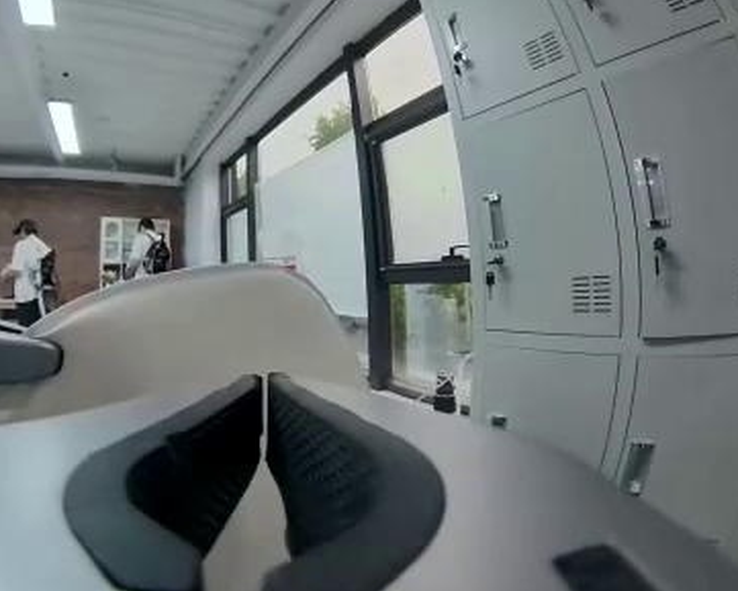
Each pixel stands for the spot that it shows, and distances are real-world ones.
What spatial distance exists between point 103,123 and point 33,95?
1200mm

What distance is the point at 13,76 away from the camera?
3.584 ft

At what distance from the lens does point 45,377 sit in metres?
0.121

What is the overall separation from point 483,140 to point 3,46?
3463 millimetres

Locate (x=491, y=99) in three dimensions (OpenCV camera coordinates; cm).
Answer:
(29.9, -40.9, 61.4)

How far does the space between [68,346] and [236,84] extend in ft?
10.416

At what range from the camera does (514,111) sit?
0.590 meters

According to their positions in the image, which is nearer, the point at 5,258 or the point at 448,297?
the point at 448,297

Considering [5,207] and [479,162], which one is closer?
[479,162]

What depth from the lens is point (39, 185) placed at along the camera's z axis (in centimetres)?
261.2

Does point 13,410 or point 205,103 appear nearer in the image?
point 13,410

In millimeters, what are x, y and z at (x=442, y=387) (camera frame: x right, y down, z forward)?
(344, 423, 1503)

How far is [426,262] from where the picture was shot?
5.700ft

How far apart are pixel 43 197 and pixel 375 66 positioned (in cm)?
487.1

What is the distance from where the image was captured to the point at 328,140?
7.454ft

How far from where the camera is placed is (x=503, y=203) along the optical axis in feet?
2.133

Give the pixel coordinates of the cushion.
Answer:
(187, 317)

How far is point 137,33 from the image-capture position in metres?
1.361
